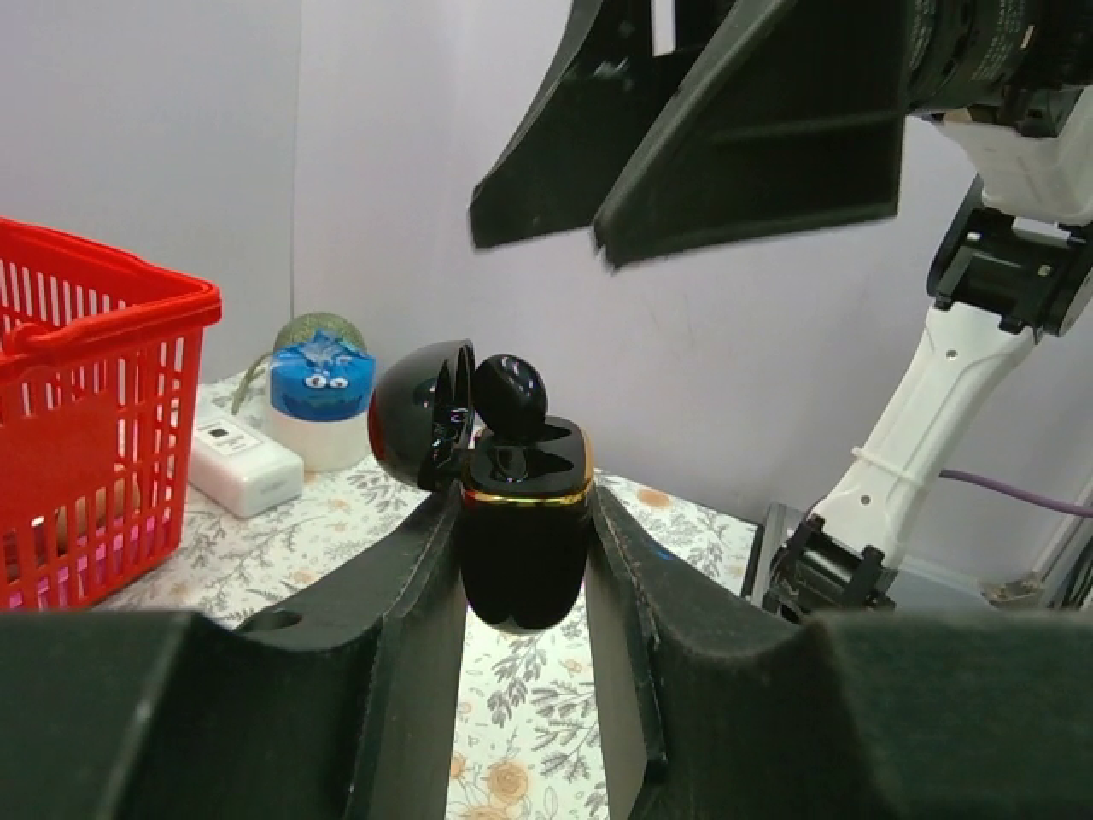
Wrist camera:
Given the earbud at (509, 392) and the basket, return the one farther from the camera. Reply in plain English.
The basket.
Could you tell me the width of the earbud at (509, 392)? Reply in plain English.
Best guess: 1.4 cm.
